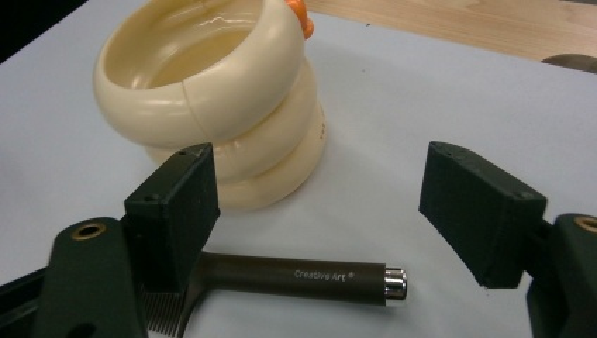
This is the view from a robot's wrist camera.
Can you estimate how far the cup at 211,99 is from point 507,193? In centimeters, please. Answer in JSON. Answer: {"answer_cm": 10.0}
Range to the cup at 211,99? In centimeters, please. Answer in JSON. Answer: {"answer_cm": 11.8}
Find the real distance, not the image one, between point 189,31 and point 183,275. In centimeters, please. Answer in JSON. Answer: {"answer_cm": 14.3}
Guess how far point 507,193 is from the lens. In centimeters, please. Answer in JSON. Answer: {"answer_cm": 7.2}
